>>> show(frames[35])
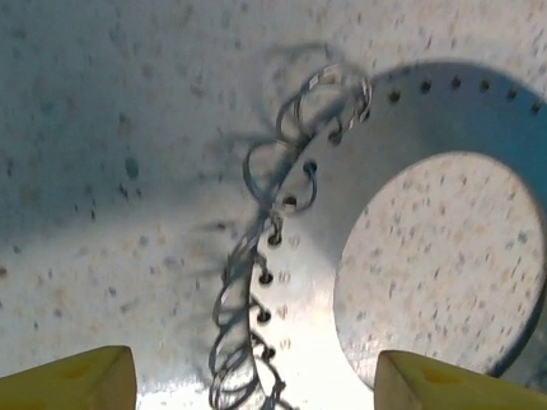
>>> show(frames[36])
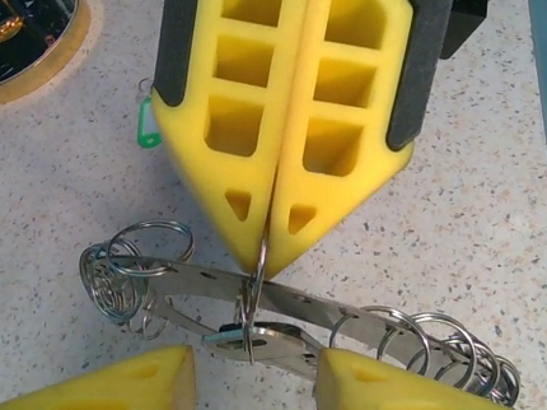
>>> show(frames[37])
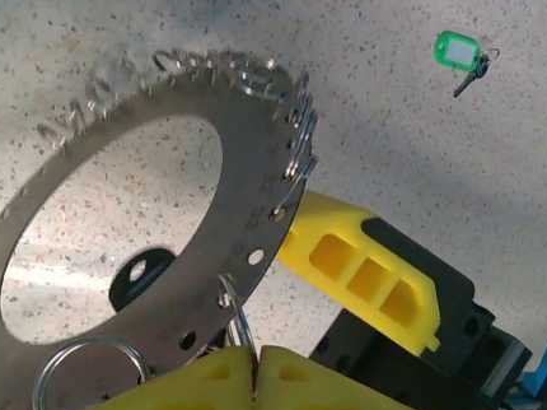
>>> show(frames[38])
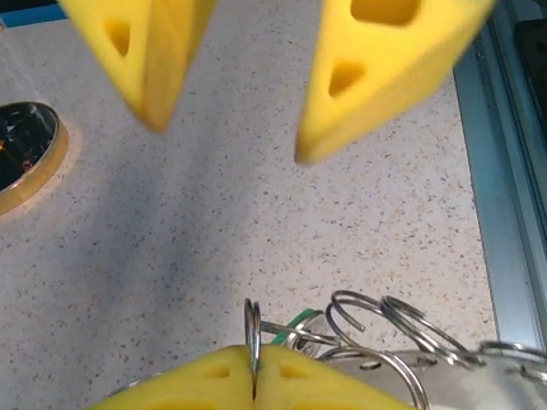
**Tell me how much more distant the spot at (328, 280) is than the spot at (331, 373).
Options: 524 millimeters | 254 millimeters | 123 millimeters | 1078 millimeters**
254 millimeters

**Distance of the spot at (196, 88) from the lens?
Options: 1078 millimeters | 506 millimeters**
506 millimeters

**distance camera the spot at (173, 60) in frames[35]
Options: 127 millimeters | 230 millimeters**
127 millimeters

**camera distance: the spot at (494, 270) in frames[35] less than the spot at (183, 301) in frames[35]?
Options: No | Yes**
No

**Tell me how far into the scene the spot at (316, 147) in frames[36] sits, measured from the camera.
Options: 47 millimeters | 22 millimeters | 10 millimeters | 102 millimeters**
102 millimeters

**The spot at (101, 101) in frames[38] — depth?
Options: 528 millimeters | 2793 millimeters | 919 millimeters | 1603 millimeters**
528 millimeters

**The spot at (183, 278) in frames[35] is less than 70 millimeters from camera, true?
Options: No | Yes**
No

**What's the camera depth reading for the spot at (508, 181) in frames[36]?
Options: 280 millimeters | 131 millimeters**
280 millimeters

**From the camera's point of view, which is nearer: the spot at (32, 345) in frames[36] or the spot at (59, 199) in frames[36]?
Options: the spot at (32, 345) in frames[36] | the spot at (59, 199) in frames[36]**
the spot at (32, 345) in frames[36]

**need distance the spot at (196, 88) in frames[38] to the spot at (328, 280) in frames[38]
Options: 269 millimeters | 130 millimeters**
269 millimeters

